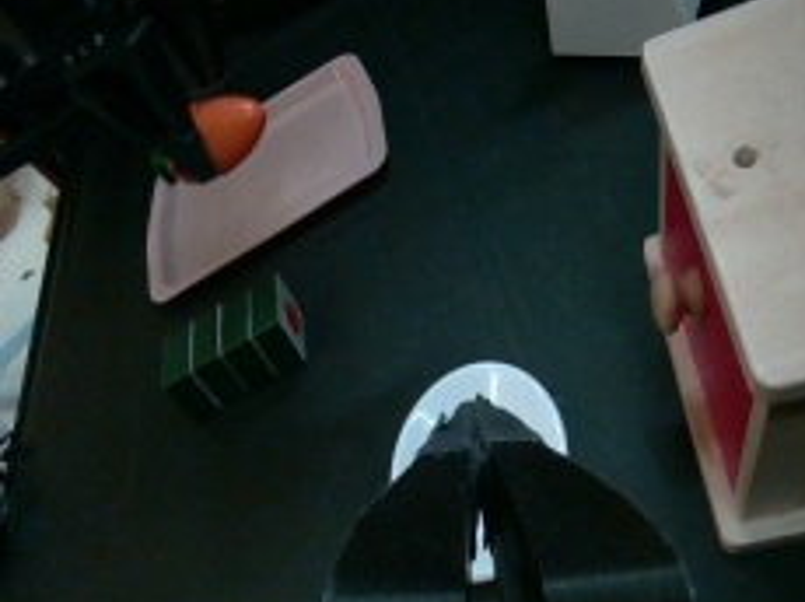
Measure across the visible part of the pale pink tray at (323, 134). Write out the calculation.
Actual span ≈ 20.8 cm
Edge pixels: (147, 249), (376, 100)
Span in pixels = √((376 − 147)² + (249 − 100)²) = 273 px
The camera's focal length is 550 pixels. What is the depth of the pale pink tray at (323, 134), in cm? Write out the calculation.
Distance from the camera = focal length × actual span / span in pixels = 550 × 20.8 / 273 = 41.9 cm
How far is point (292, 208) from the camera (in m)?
0.41
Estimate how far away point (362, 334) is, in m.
0.35
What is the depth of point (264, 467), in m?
0.33
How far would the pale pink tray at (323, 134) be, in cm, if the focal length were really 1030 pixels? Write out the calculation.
Distance from the camera = focal length × actual span / span in pixels = 1030 × 20.8 / 273 = 78.5 cm
